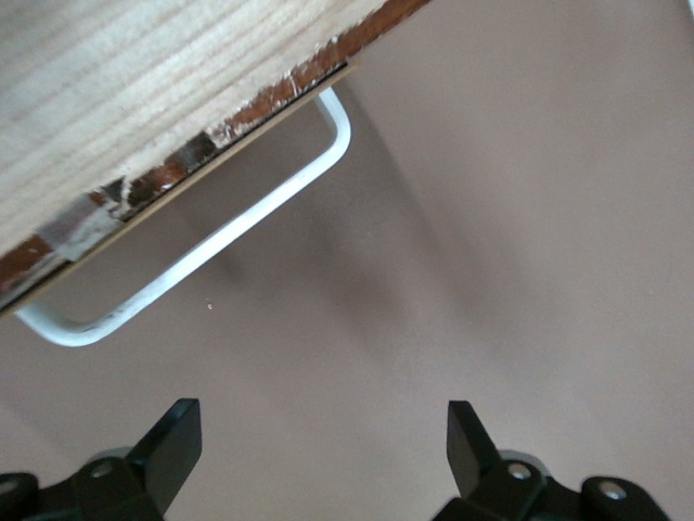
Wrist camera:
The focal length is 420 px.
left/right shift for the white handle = Left: 0.124 m.
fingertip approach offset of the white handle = 0.030 m.
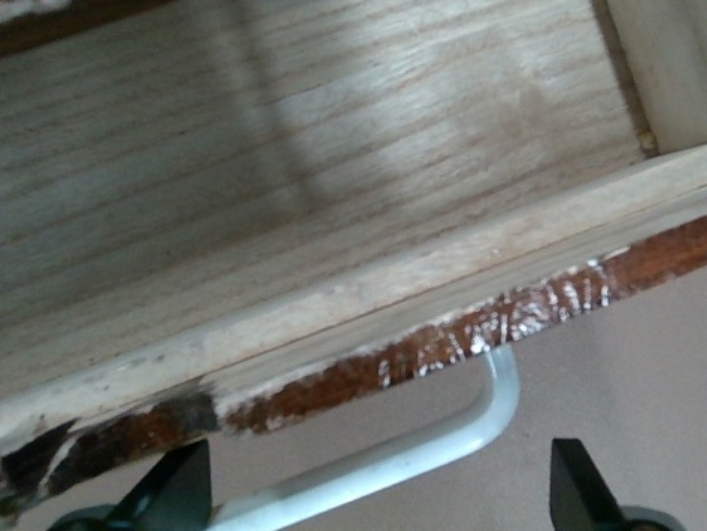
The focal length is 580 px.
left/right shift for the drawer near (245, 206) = Left: 0.039 m.
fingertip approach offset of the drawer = 0.008 m.
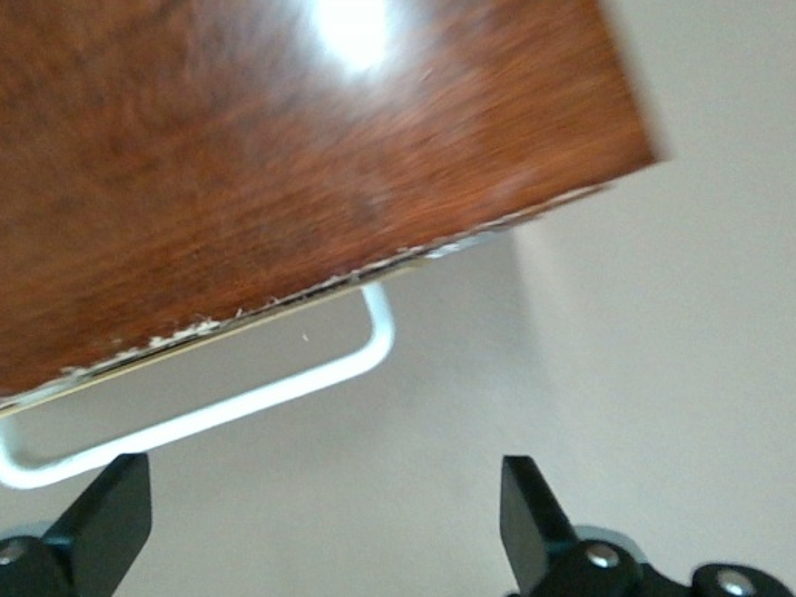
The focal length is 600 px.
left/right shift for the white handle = Left: 0.123 m.
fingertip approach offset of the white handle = 0.059 m.
